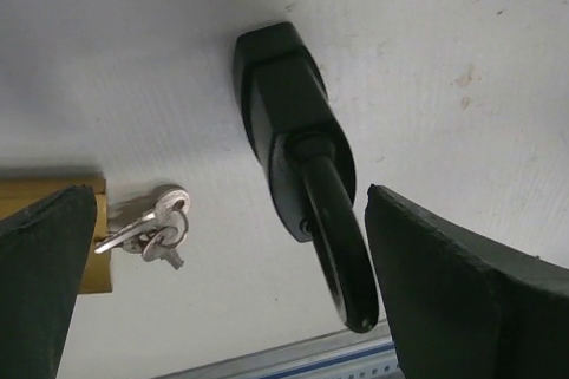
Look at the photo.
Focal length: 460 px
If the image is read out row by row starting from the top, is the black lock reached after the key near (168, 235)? no
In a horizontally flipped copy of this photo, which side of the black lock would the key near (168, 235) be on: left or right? right
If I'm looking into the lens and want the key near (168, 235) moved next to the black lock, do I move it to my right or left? left
